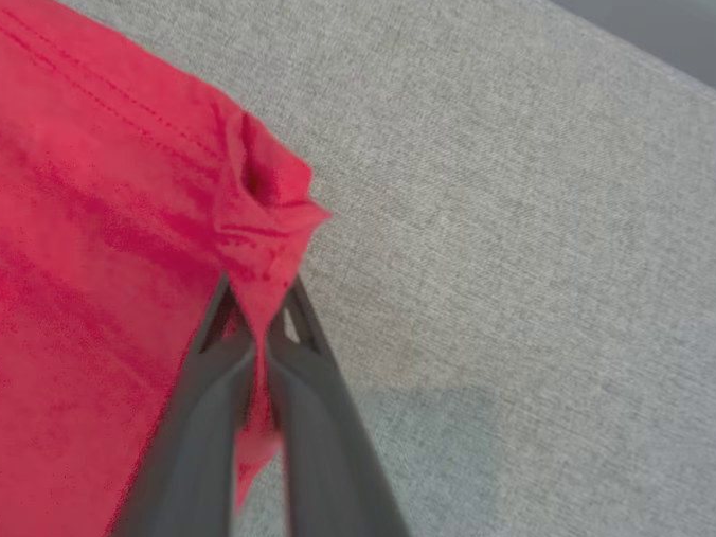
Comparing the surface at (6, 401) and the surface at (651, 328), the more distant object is the surface at (651, 328).
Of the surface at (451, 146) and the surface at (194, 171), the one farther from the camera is the surface at (451, 146).
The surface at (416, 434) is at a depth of seventeen centimetres.
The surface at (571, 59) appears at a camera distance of nineteen centimetres.
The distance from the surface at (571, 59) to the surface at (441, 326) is ten centimetres.
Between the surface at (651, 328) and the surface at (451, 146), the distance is nine centimetres.
